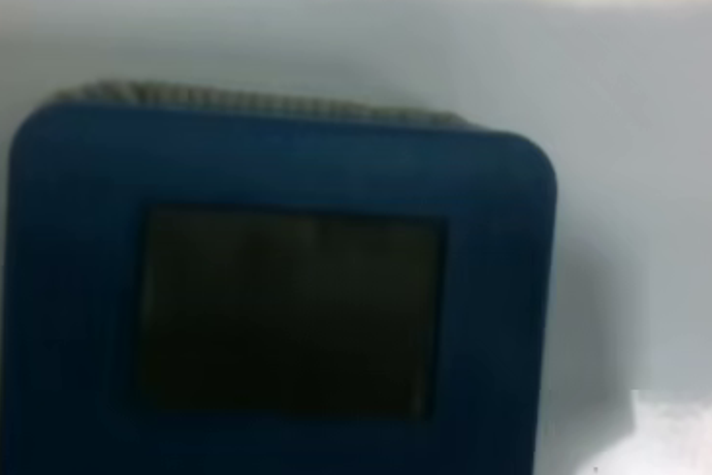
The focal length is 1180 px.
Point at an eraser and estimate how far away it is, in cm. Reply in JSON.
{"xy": [272, 411], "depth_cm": 11.2}
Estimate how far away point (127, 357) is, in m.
0.110
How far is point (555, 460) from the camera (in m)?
0.143
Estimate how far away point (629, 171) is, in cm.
14.0
